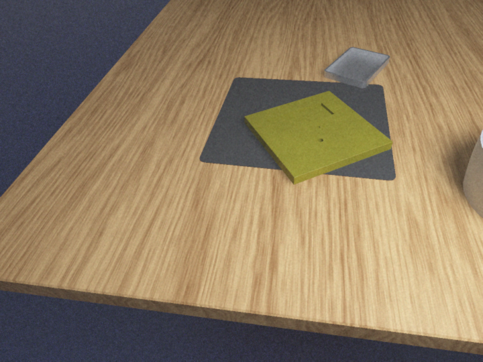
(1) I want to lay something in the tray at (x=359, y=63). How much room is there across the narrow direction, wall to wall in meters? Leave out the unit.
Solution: 0.077
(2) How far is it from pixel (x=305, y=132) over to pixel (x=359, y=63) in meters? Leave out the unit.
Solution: 0.266
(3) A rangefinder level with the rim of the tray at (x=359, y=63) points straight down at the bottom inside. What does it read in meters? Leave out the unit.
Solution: 0.009
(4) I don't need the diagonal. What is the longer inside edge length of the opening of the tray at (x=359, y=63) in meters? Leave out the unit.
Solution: 0.116
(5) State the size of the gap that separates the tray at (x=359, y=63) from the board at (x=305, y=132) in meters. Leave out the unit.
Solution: 0.059
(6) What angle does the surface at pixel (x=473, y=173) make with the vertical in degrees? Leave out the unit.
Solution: 5
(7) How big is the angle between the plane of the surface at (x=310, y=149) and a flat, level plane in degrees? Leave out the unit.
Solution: 0
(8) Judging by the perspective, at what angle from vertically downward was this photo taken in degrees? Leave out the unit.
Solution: 45
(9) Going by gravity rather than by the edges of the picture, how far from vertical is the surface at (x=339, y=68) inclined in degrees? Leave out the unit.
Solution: 89
